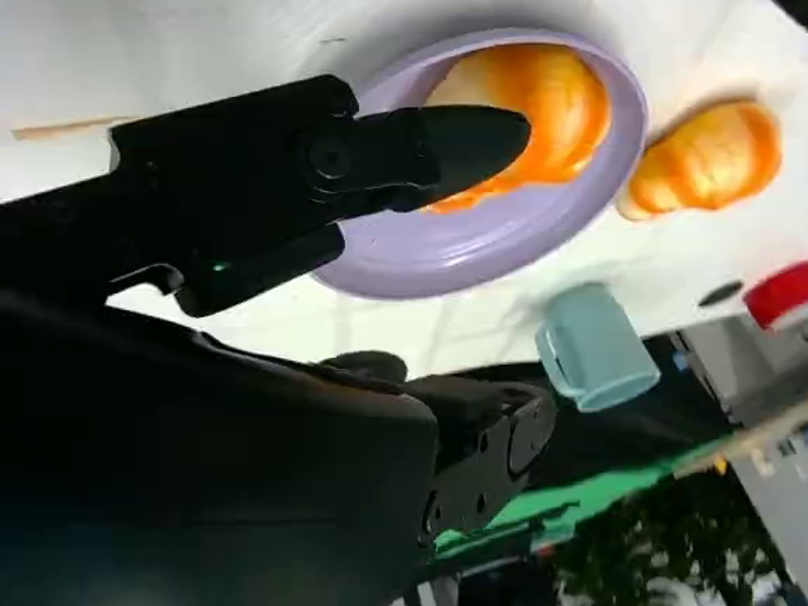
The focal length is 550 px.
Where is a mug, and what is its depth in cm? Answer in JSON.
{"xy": [596, 345], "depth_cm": 46.5}
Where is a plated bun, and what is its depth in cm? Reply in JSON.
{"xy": [540, 101], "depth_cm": 22.6}
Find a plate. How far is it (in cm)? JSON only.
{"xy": [463, 246], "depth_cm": 35.8}
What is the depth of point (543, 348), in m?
0.49
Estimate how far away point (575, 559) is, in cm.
403.4
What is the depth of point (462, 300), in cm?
44.5
